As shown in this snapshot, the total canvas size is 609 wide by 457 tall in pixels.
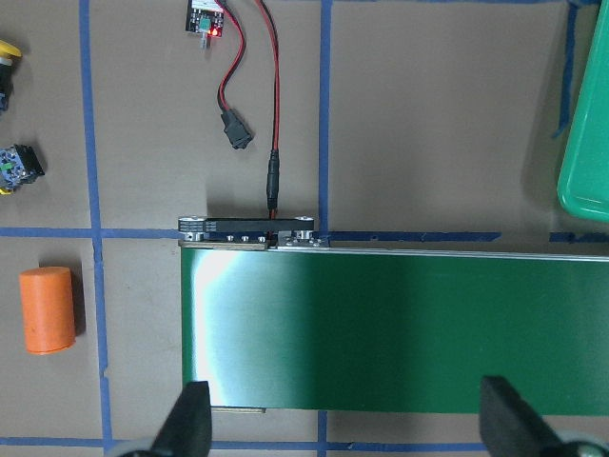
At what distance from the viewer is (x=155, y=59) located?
43.9cm

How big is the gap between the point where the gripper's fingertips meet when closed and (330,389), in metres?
0.262

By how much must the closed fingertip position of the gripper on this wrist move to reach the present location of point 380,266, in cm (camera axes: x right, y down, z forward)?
(5.3, -2.6, 23.3)

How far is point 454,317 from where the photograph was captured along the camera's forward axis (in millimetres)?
399

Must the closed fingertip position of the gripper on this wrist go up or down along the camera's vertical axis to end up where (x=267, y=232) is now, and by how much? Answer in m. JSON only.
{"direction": "up", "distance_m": 0.055}

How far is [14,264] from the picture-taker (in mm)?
471

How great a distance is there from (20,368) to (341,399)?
35.7 cm

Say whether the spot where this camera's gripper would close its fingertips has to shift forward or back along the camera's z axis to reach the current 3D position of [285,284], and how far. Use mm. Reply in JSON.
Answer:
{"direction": "forward", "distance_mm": 236}

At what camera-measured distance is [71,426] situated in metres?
0.493

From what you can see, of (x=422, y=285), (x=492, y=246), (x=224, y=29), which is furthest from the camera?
(x=492, y=246)

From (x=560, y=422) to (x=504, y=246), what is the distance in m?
0.211

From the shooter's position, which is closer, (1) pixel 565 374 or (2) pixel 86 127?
(1) pixel 565 374

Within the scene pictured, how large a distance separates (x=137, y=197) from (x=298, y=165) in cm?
17.0

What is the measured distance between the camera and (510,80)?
1.446ft

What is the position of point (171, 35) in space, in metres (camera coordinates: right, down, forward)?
(-0.134, -0.192, 0.436)

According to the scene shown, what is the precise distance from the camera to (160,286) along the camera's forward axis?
47.0cm

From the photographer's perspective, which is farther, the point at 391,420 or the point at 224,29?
the point at 391,420

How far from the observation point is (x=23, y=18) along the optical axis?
435 mm

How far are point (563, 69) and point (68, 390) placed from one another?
2.043 feet

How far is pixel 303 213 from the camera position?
0.458 metres

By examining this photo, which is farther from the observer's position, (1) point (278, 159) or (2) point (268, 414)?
(2) point (268, 414)

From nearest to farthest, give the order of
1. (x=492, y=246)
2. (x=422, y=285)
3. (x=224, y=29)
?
(x=422, y=285), (x=224, y=29), (x=492, y=246)

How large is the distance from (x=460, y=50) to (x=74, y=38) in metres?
0.383

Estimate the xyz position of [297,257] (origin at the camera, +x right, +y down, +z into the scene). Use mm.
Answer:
(-9, 24, 393)

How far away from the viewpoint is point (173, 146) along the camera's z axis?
450 millimetres

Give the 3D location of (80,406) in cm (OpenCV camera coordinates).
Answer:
(-25.2, 19.6, 49.0)

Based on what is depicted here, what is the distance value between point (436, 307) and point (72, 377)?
39.6 cm
